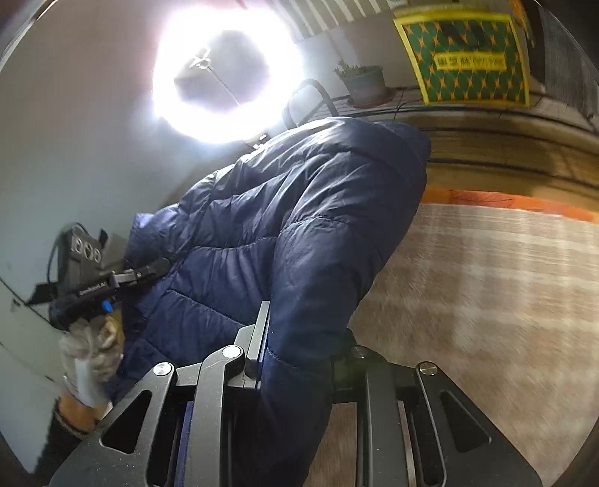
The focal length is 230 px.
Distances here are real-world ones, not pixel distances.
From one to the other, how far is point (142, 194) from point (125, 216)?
1.047ft

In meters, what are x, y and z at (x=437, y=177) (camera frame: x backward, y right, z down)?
(-0.642, 0.485, -0.246)

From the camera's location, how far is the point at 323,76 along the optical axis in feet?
2.38

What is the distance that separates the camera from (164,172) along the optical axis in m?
2.29

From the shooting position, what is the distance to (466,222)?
17.0 centimetres

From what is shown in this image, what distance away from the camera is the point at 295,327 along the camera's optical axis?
80 mm

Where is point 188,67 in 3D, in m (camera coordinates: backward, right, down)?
(-0.314, -0.211, -0.361)

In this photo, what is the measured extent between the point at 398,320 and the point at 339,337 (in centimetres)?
9.9

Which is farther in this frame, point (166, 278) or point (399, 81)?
point (399, 81)

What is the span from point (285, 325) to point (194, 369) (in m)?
0.04

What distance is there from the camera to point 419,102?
0.52 m

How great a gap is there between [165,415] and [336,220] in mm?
101

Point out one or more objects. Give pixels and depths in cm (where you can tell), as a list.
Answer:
- beige rug (486, 281): 13.2 cm
- small potted plant (365, 84): 60.9 cm
- navy puffer jacket (299, 224)

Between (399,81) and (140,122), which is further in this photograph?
(140,122)

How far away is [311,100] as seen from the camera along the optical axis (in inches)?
34.05

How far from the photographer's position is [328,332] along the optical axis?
81 millimetres

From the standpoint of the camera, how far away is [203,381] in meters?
0.06

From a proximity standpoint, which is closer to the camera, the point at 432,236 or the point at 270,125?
the point at 432,236
